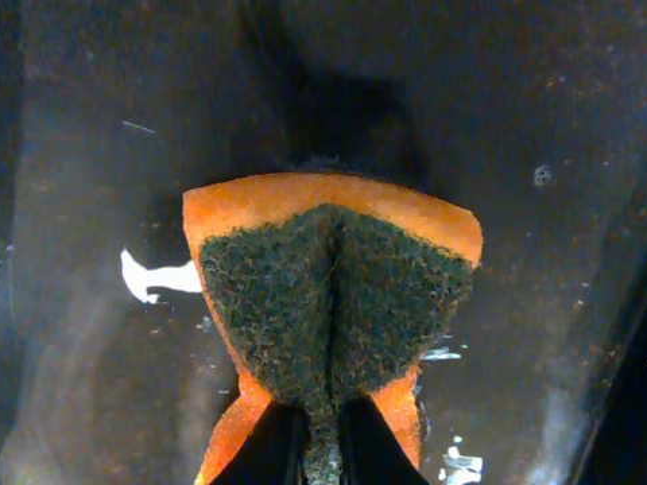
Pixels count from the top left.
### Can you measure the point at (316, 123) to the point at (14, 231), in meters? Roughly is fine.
0.08 meters

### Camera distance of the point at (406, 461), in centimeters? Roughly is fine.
6 centimeters

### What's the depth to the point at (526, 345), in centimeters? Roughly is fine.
11 centimeters

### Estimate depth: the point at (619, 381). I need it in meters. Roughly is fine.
0.11 meters

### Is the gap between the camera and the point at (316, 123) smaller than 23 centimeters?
Yep

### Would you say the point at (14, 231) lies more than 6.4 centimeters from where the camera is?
Yep

